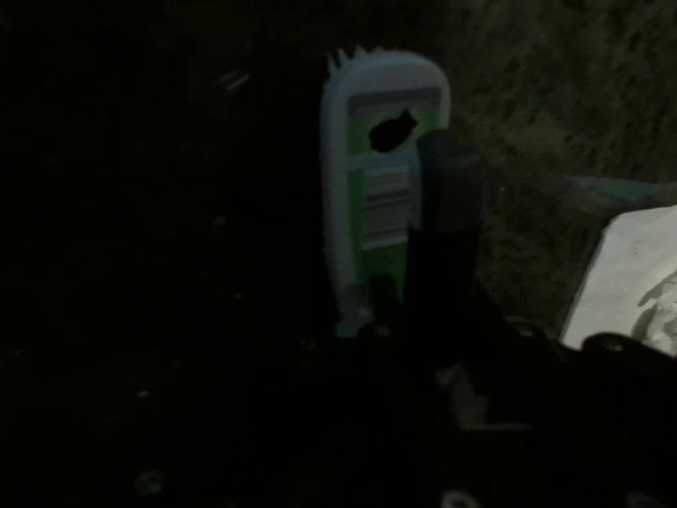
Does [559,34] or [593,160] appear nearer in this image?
[559,34]

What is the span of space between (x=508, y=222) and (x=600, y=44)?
8.0cm

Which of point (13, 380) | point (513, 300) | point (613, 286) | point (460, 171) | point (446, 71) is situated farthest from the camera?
point (613, 286)

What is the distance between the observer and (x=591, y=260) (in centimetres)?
28.4

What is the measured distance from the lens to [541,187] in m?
0.24

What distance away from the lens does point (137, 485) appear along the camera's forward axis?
0.08m

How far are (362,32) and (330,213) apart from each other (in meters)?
0.06

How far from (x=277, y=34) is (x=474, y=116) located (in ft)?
0.28

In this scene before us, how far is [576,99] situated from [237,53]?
14.8cm

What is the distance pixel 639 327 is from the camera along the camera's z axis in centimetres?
35.0

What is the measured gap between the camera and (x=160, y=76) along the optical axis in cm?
14.0

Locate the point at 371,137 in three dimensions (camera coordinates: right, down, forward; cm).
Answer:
(1.0, -3.4, 15.2)

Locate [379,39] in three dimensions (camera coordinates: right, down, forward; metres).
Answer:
(0.013, -0.068, 0.165)

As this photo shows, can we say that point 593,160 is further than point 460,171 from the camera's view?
Yes

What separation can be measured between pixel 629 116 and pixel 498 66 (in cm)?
8.9

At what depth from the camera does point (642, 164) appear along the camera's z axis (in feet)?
0.87

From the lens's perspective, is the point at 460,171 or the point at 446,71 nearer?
the point at 460,171

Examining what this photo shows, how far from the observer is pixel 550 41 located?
0.652 feet

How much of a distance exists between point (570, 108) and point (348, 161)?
122mm

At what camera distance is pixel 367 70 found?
14.3 cm

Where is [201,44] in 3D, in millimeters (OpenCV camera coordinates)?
(-38, -58, 141)

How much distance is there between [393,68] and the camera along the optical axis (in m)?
0.15

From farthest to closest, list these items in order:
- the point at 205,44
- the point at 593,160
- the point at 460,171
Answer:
the point at 593,160
the point at 205,44
the point at 460,171
